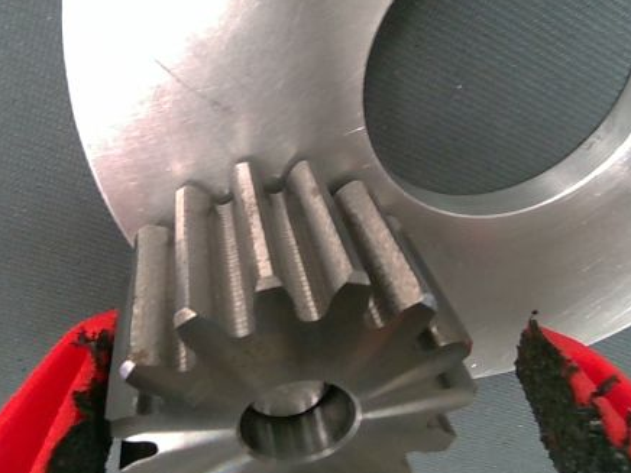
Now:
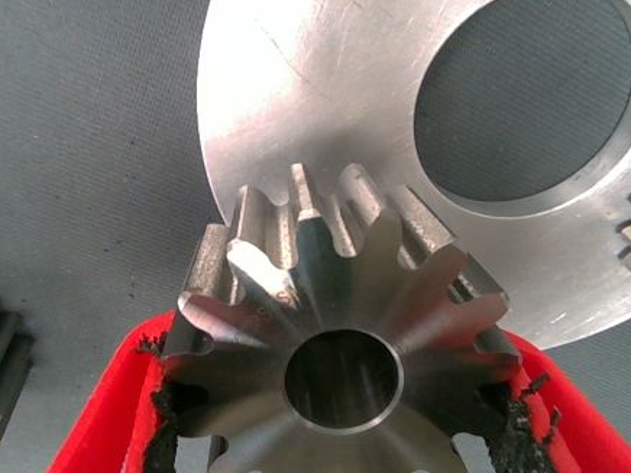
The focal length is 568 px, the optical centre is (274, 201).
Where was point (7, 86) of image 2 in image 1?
out of view
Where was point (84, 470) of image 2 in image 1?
on the gripper
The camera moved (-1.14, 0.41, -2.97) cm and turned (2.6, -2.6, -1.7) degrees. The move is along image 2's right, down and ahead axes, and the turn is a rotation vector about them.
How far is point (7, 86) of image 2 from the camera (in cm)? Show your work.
Same point in image 1: out of view, so can't triangulate
Depth ≈ 11.6 cm
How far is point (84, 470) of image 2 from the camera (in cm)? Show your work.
Same point in image 1: it moves with the camera, so can't triangulate
Depth ≈ 6.3 cm
